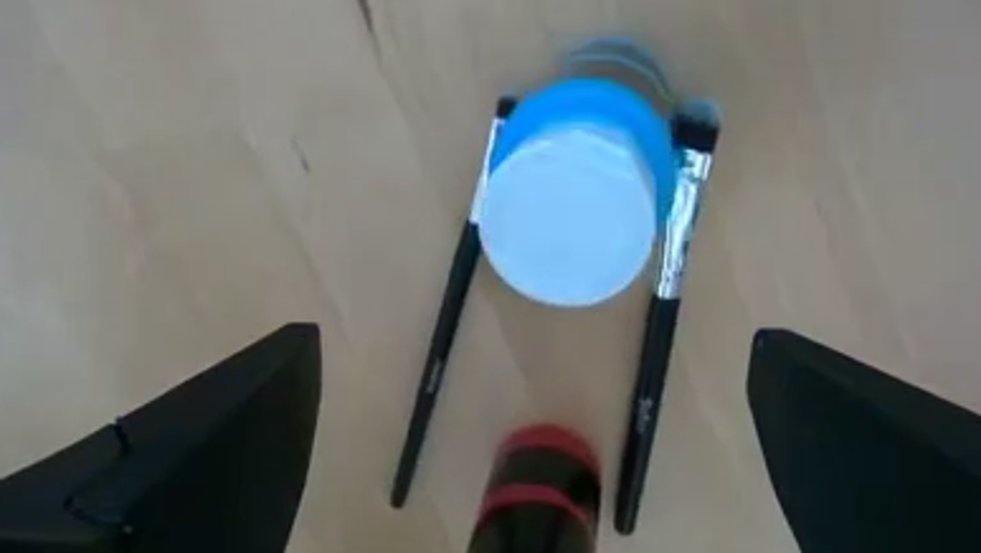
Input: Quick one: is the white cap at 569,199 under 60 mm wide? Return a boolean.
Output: true
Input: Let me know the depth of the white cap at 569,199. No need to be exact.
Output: 0.12 m
